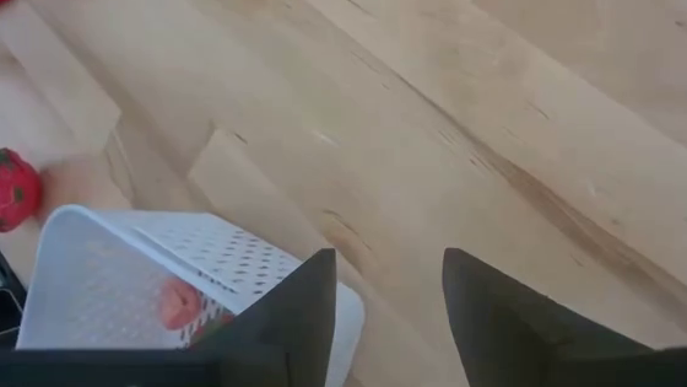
Of point column 298, row 375 and point column 631, row 175, the one in front from the camera's view is point column 298, row 375.
Of point column 331, row 320 and point column 683, row 328, the more distant from the viewpoint is point column 683, row 328.
The camera's distance to point column 548, row 66 comes out to 17 centimetres.
From the lens, point column 574, row 32 is about 17 centimetres away.
The Euclidean distance from point column 548, row 66 to point column 683, row 328 measures 12 centimetres.
